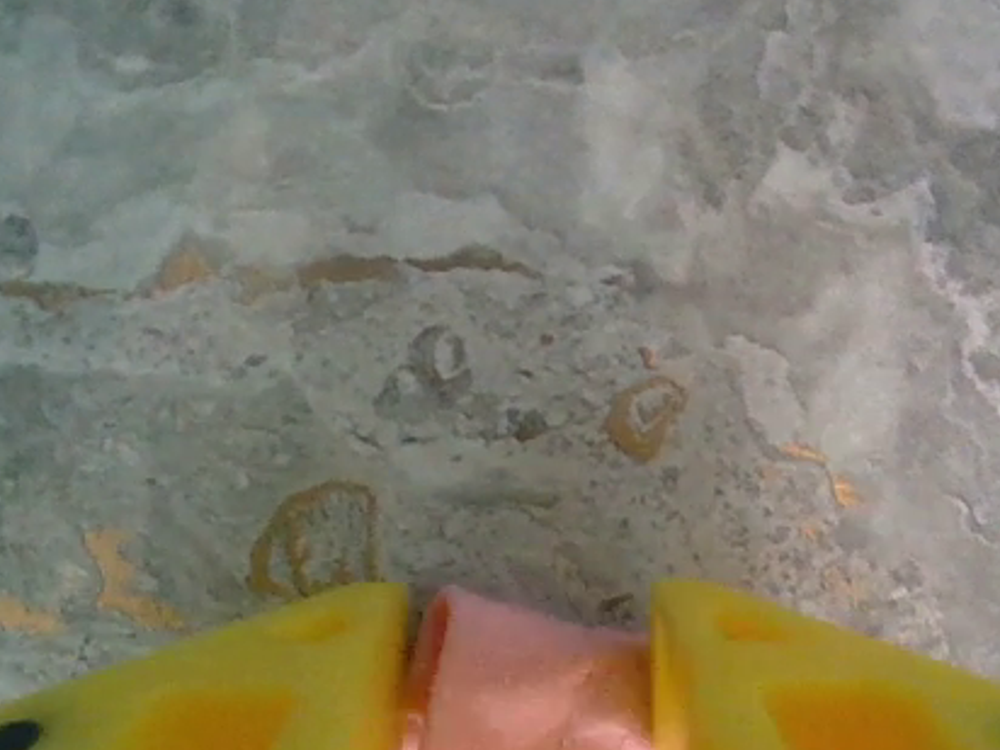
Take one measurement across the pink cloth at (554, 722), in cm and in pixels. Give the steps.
Real span ≈ 2.2 cm
Edge pixels: (408, 722), (649, 722)
Span in the image = 649 - 408 = 241 px
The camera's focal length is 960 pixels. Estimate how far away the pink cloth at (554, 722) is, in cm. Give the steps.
Depth = focal length * real span / span in the image = 960 * 2.2 / 241 = 8.8 cm
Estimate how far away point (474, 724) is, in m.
0.08
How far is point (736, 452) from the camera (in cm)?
9.5
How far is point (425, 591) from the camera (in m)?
0.09
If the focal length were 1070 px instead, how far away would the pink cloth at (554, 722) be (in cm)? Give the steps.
Depth = focal length * real span / span in the image = 1070 * 2.2 / 241 = 9.8 cm
